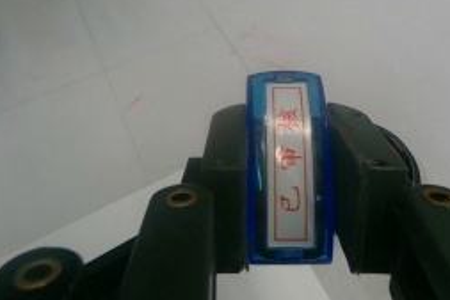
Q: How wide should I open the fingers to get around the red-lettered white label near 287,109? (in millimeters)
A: 10 mm wide.
